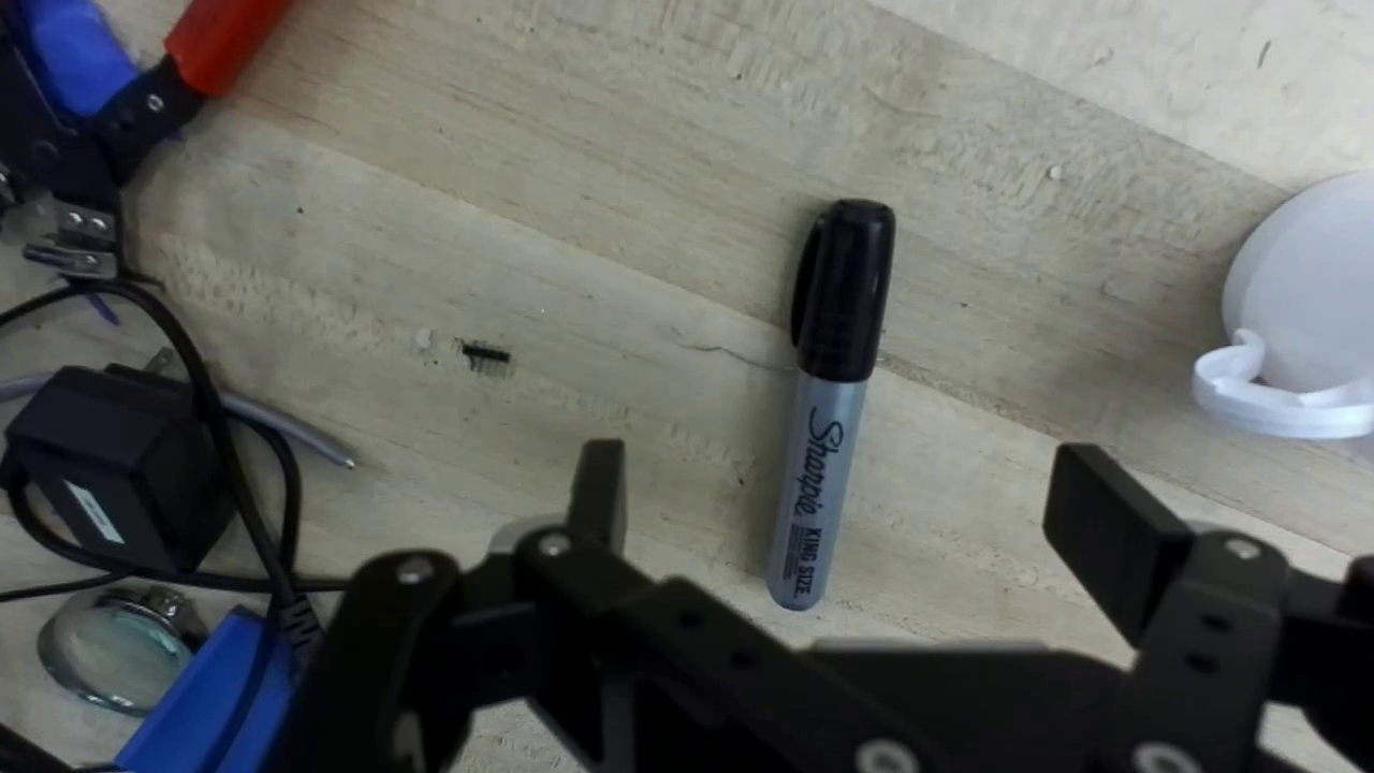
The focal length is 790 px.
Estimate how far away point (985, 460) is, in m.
0.263
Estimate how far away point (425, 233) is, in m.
0.242
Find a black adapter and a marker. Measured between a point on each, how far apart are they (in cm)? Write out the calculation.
Black adapter: at (107, 436), depth ≈ 22.6 cm
Marker: at (846, 256), depth ≈ 21.5 cm
Offset across the image ≈ 21.6 cm
Depth offset = 22.6 - 21.5 = 1.1 cm
Straight-line distance = sqrt(offset across the image^2 + depth offset^2) = sqrt(21.6^2 + 1.1^2) = 21.6 cm
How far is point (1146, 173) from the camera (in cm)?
22.1
